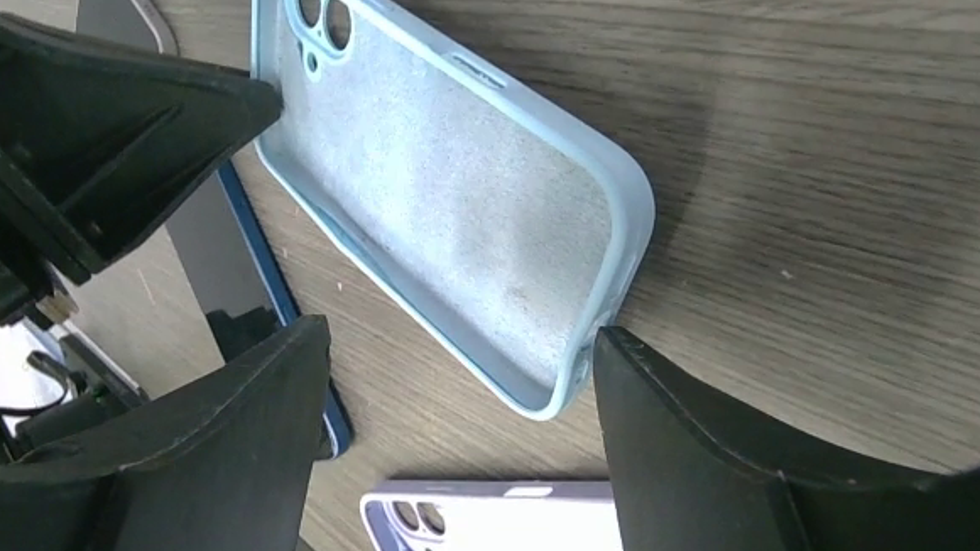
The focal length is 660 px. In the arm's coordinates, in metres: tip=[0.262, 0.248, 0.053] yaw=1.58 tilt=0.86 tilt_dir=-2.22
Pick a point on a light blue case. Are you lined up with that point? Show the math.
Light blue case: at (492, 213)
Where the gripper would land if lowered vertically: (535, 299)
Error right in the image ~ -0.016 m
Error up in the image ~ 0.019 m
Image right, in the arm's axes = (cos(yaw), sin(yaw)) = (cos(1.58), sin(1.58)) = (-0.009, 1.000)
Image up, in the arm's axes = (-sin(yaw), cos(yaw)) = (-1.000, -0.009)
Move = error right * image right + error up * image up = -0.016 * (-0.009, 1.000) + 0.019 * (-1.000, -0.009) = (-0.019, -0.016) m
Goal = tip + move = (0.262, 0.248) + (-0.019, -0.016) = (0.243, 0.232) m
Distance to move = sqrt((-0.019)**2 + (-0.016)**2) = 0.025 m
Lined up (within 0.02 m)? 0.025 >= 0.02, so no
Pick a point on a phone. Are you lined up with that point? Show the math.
Phone: at (228, 264)
Where the gripper would land if lowered vertically: (535, 299)
Error right in the image ~ -0.164 m
Error up in the image ~ -0.037 m (as if seen from straight overhead; perspective puts the point's pixel above the landing spot)
Image right, in the arm's axes = (cos(yaw), sin(yaw)) = (cos(1.58), sin(1.58)) = (-0.009, 1.000)
Image up, in the arm's axes = (-sin(yaw), cos(yaw)) = (-1.000, -0.009)
Move = error right * image right + error up * image up = -0.164 * (-0.009, 1.000) + (-0.037) * (-1.000, -0.009) = (0.038, -0.164) m
Goal = tip + move = (0.262, 0.248) + (0.038, -0.164) = (0.300, 0.084) m
Distance to move = sqrt(0.038**2 + (-0.164)**2) = 0.168 m
Lined up (within 0.02 m)? 0.168 >= 0.02, so no
